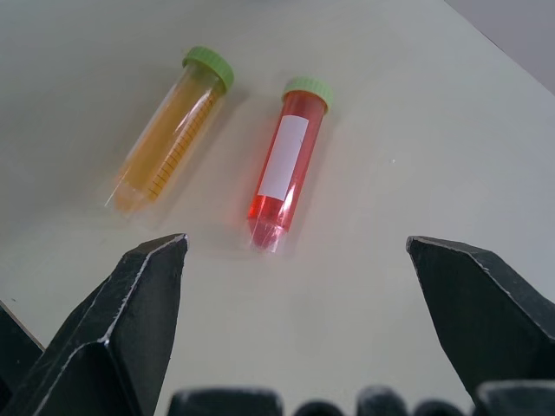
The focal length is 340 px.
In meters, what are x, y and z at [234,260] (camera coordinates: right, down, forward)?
(-0.025, 0.035, 0.225)

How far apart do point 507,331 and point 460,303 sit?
1.4cm

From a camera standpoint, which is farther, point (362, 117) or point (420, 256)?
point (362, 117)

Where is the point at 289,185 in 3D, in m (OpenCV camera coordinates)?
(0.010, -0.014, 0.218)

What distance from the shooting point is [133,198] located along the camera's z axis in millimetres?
208

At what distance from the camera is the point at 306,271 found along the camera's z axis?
0.230 metres

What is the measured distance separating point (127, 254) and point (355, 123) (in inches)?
8.81

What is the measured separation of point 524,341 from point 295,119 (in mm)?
189

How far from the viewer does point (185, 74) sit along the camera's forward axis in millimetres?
227

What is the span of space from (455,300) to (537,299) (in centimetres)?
1.8

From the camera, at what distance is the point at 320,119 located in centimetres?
24.1

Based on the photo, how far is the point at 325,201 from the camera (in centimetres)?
24.5

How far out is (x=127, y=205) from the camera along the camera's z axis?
0.692ft

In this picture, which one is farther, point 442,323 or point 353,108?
point 353,108

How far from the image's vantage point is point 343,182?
9.86 inches

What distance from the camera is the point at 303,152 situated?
22.8cm

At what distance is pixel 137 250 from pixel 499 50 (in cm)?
36.2

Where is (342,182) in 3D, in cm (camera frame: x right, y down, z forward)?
(5.0, -1.8, 25.0)

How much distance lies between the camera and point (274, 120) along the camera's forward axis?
0.833 feet

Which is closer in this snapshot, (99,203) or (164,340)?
(164,340)

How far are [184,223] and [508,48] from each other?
32.5cm
